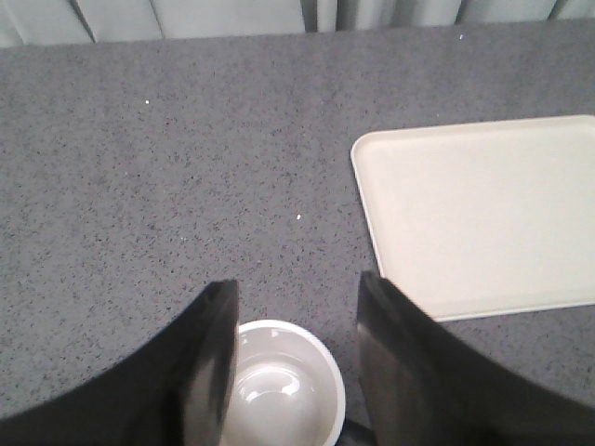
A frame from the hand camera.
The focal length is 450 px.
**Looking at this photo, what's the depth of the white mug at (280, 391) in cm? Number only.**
36.5

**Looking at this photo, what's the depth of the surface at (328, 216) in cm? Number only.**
45.6

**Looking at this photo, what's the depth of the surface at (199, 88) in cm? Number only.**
56.0

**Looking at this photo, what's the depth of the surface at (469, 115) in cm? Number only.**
53.4

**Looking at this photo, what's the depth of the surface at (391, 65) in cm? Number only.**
58.7

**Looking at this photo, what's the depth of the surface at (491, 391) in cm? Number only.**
6.7

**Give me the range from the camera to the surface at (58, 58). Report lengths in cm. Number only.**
58.8

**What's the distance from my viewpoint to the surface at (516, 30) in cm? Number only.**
62.7

